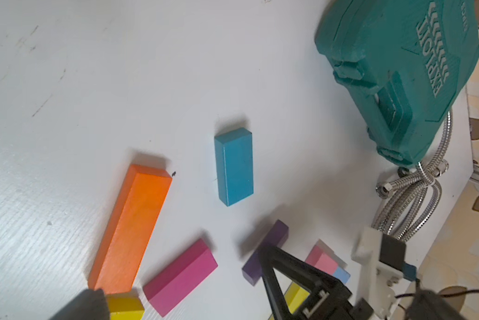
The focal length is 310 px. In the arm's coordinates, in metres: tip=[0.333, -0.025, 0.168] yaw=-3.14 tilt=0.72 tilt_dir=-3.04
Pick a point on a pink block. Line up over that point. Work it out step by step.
Pink block: pixel (168, 288)
Where the gripper would land: (102, 138)
Offset right in the picture: about 0.024 m
Offset up in the picture: about -0.131 m
Picture right, in the arm's axes = (cos(yaw), sin(yaw)) = (cos(-3.14), sin(-3.14)) = (-1.000, -0.002)
Picture up, in the arm's axes = (-sin(yaw), cos(yaw)) = (0.002, -1.000)
Move = offset right * picture right + offset up * picture up = 0.024 * (-1.000, -0.002) + (-0.131) * (0.002, -1.000) = (-0.024, 0.131) m
Target = tip + move = (0.333, -0.025) + (-0.024, 0.131) = (0.309, 0.106) m
Length of the move = sqrt((-0.024)^2 + 0.131^2) = 0.133 m
Already lined up (within 0.02 m)? 0.133 >= 0.02, so no
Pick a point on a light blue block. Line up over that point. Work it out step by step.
Light blue block: pixel (233, 145)
Where the gripper would land: (102, 138)
Offset right in the picture: about 0.092 m
Offset up in the picture: about -0.027 m
Picture right, in the arm's axes = (cos(yaw), sin(yaw)) = (cos(-3.14), sin(-3.14)) = (-1.000, -0.002)
Picture up, in the arm's axes = (-sin(yaw), cos(yaw)) = (0.002, -1.000)
Move = offset right * picture right + offset up * picture up = 0.092 * (-1.000, -0.002) + (-0.027) * (0.002, -1.000) = (-0.092, 0.027) m
Target = tip + move = (0.333, -0.025) + (-0.092, 0.027) = (0.241, 0.002) m
Length of the move = sqrt((-0.092)^2 + 0.027^2) = 0.096 m
Already lined up (within 0.02 m)? 0.096 >= 0.02, so no
